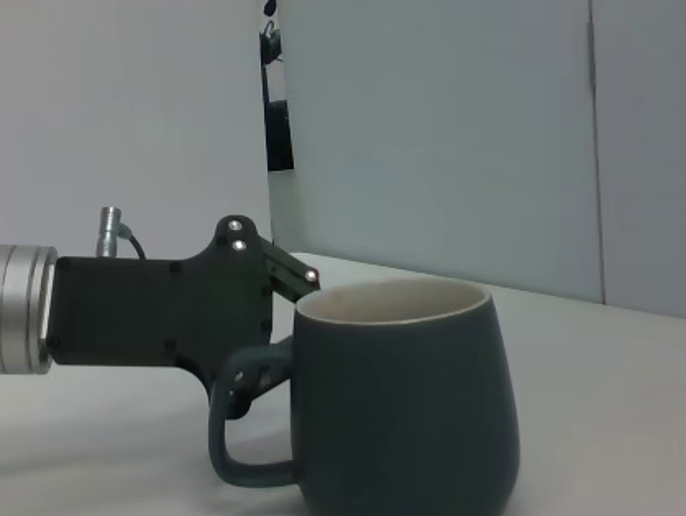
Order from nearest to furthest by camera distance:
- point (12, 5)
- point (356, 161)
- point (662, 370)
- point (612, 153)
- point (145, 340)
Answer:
point (145, 340)
point (662, 370)
point (612, 153)
point (12, 5)
point (356, 161)

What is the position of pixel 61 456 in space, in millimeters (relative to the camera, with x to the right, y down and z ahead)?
(-140, 98, 500)

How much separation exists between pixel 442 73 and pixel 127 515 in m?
0.479

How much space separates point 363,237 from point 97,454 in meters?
0.463

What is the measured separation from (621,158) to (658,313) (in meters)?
0.105

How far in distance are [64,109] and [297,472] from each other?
0.536m

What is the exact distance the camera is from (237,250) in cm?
42.9

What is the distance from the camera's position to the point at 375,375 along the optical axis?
37.1 centimetres

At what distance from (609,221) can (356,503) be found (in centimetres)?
36.7

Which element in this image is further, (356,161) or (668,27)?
(356,161)

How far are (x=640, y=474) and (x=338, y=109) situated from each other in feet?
1.827

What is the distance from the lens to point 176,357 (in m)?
0.415

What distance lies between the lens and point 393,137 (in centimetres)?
86.0

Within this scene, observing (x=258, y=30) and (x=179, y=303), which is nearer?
(x=179, y=303)

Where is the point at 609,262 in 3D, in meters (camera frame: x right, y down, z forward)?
(0.184, 0.003, 0.693)

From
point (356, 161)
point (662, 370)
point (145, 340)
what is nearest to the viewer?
point (145, 340)

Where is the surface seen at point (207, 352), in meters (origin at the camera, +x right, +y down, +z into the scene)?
(-0.057, 0.039, 0.417)

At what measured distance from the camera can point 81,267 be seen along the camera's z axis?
1.355 feet

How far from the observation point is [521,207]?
751 millimetres

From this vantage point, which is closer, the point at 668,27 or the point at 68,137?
the point at 668,27

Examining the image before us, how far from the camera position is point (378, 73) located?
857mm

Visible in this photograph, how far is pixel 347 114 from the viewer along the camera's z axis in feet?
2.976

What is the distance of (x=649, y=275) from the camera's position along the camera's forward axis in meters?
0.668
